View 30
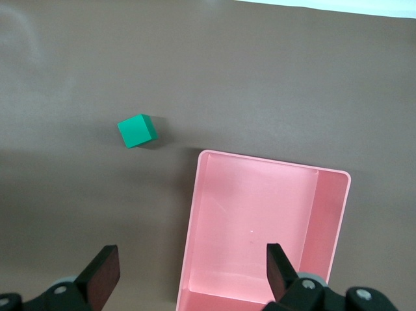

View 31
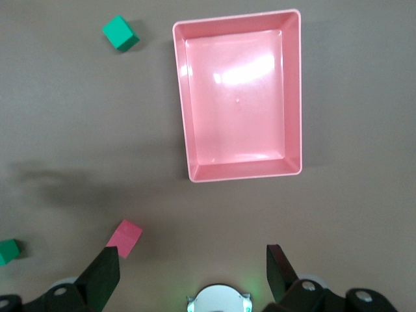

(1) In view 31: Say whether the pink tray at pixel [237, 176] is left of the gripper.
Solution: No.
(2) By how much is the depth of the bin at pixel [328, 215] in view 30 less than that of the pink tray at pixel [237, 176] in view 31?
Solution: 0.11 m.
